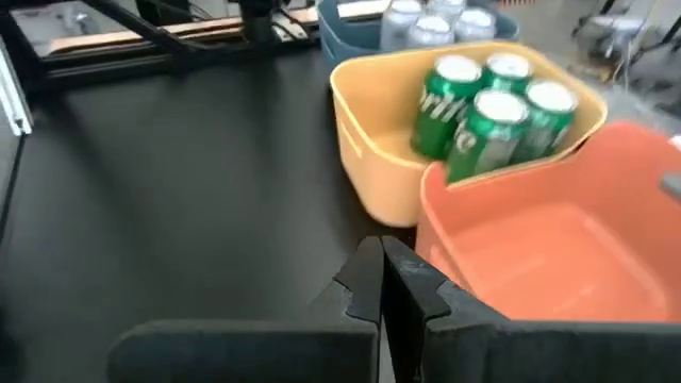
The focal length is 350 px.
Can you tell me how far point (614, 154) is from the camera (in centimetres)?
36.1

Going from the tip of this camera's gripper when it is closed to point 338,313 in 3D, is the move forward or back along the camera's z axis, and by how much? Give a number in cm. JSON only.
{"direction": "back", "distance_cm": 4.8}

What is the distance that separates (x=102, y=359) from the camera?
28.6 centimetres

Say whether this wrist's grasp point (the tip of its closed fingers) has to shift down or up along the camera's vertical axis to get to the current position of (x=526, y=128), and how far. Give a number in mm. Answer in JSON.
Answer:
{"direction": "up", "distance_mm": 83}

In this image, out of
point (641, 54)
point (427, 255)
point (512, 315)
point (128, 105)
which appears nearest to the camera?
point (427, 255)

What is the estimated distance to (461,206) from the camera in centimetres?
34.9

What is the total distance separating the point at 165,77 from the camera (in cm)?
57.2

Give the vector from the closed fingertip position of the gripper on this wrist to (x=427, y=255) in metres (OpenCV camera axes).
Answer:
(0.057, 0.034, 0.181)

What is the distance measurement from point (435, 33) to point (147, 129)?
41.6cm

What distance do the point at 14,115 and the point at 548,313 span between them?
68.7 centimetres

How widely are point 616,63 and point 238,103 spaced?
9.017 feet

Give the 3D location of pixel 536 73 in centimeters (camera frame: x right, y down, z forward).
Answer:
(23.9, -14.9, 43.2)

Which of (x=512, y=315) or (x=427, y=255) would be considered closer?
(x=427, y=255)

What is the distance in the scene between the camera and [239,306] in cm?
32.2

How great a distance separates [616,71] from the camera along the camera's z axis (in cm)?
226.1

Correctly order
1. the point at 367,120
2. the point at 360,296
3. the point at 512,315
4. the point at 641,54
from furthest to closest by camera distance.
1. the point at 641,54
2. the point at 367,120
3. the point at 512,315
4. the point at 360,296

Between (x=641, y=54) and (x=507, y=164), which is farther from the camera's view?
(x=641, y=54)

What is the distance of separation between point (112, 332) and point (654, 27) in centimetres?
350.5

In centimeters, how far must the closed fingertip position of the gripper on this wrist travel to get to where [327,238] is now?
27.1

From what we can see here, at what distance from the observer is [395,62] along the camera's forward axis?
0.408 meters

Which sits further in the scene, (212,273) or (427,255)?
(212,273)

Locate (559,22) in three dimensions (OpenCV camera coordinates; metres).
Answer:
(1.752, -1.398, 2.822)

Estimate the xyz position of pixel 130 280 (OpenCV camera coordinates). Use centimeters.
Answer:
(-20.9, 8.5, 33.4)

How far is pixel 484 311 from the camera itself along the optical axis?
6.3cm

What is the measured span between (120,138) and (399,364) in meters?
0.515

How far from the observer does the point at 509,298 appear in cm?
33.7

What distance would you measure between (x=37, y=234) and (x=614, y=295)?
23.53 inches
